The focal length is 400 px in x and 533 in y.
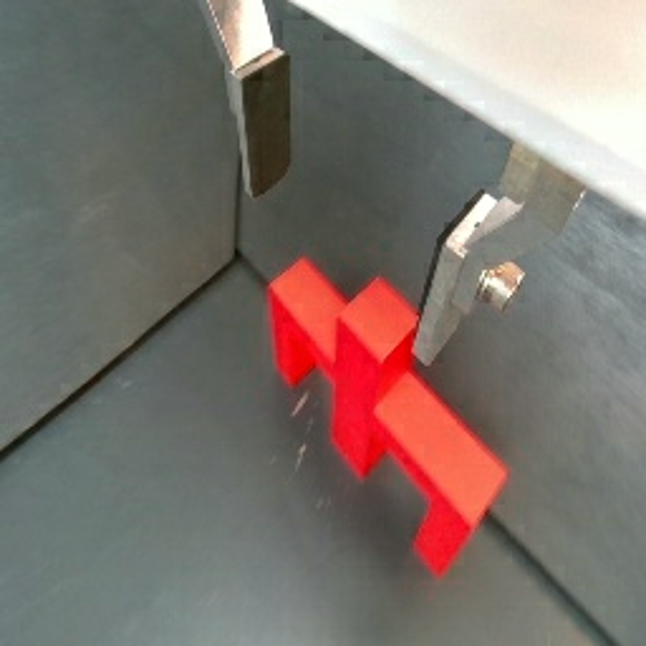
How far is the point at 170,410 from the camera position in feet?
0.950

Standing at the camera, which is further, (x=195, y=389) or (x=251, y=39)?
(x=195, y=389)

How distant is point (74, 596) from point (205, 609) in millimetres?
78

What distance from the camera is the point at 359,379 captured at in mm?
211

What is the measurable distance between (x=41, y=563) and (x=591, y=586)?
320 mm

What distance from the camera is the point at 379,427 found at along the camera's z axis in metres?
0.216

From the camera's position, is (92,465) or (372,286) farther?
(92,465)

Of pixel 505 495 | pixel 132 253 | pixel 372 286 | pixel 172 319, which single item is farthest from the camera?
pixel 172 319

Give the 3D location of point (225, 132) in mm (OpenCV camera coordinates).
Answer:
(-80, -130, 354)

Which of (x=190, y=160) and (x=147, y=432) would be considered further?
(x=190, y=160)

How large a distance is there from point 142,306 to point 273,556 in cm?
17.8

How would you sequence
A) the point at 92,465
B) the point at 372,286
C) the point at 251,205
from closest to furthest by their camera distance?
the point at 372,286 → the point at 92,465 → the point at 251,205

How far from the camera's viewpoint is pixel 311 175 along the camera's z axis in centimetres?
32.3

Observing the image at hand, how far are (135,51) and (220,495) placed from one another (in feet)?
0.868

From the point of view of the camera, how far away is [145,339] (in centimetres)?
32.1

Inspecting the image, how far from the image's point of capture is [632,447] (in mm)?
211

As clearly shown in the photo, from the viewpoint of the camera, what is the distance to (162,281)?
1.059ft

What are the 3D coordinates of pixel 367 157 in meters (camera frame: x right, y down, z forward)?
(0.039, -0.095, 0.299)

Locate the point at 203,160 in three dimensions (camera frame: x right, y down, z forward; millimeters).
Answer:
(-97, -108, 342)

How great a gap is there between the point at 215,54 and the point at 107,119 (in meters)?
0.106

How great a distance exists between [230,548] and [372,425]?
10.6 centimetres

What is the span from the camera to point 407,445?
7.99 inches

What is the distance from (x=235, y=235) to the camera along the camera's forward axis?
36.3 cm
